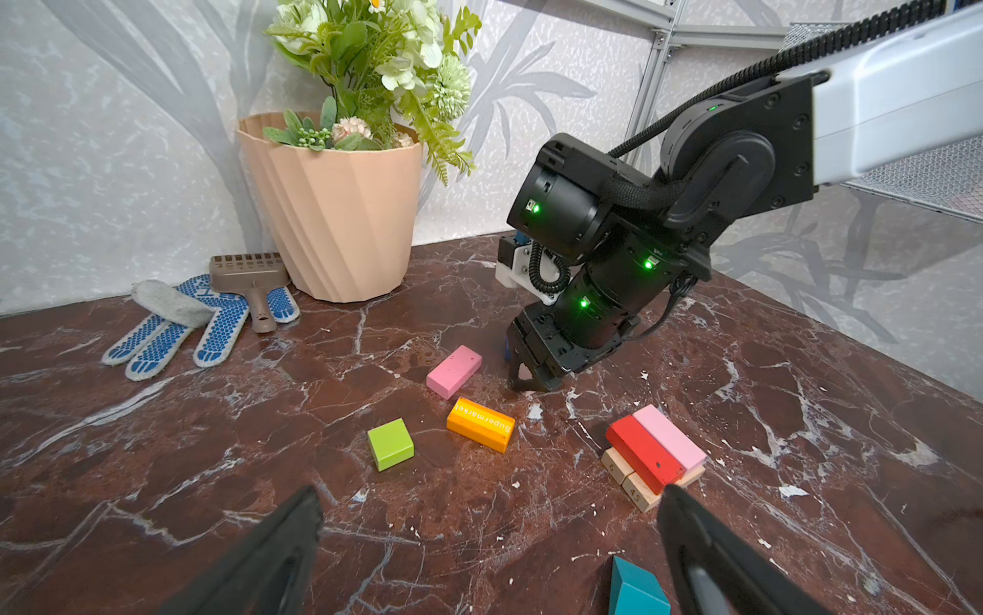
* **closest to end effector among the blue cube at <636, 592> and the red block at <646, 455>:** the blue cube
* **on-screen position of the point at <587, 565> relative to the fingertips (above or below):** below
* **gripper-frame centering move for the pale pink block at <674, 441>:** right 168 millimetres, down 151 millimetres
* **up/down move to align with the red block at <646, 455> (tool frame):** down 150 millimetres
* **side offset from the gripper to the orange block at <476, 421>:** left 9 millimetres
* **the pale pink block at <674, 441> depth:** 308 millimetres
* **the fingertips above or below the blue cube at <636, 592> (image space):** above
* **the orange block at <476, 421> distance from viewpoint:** 316 millimetres
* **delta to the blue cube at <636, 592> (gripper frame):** right 93 millimetres, down 158 millimetres, forward 55 millimetres
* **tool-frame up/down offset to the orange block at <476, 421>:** down 142 millimetres
